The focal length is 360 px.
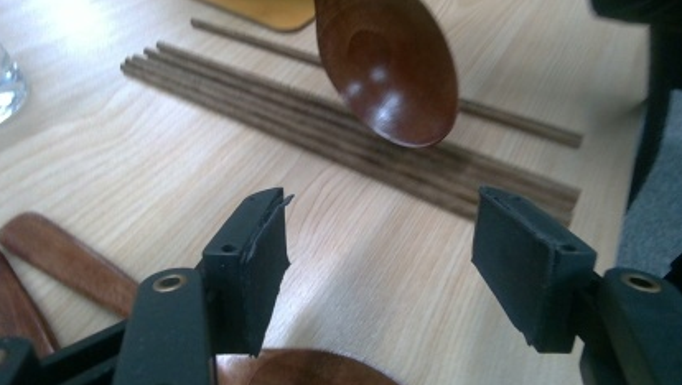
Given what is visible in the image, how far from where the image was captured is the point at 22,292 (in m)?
0.127

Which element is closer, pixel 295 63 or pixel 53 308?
pixel 53 308

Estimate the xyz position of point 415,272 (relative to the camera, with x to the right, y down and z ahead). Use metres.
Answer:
(0.030, 0.032, 0.142)

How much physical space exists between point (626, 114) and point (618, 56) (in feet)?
0.203

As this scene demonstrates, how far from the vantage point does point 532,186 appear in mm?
164

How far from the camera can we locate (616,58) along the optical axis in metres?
0.234

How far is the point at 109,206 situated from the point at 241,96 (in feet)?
0.279

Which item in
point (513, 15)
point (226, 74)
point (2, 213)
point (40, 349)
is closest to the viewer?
point (40, 349)

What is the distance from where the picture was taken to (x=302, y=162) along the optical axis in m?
0.174

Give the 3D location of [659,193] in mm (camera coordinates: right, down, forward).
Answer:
(831, 2, 915)

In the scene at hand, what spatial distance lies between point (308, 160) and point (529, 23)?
8.13 inches

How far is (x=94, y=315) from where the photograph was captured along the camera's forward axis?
0.420 feet

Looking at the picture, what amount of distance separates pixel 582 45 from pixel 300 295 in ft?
0.836

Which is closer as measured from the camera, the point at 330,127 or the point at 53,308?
the point at 53,308

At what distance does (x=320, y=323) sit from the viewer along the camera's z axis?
129 mm

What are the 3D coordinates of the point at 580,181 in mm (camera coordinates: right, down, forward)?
(116, -5, 170)

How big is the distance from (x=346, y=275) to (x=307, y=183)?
1.92 inches

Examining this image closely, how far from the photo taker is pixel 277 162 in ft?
0.570

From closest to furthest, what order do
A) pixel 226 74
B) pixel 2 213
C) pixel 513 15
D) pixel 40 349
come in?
1. pixel 40 349
2. pixel 2 213
3. pixel 226 74
4. pixel 513 15

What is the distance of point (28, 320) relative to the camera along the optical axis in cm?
12.1

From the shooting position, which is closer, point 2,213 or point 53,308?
point 53,308

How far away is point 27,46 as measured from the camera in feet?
0.734

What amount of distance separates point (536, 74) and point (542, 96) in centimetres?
2.2
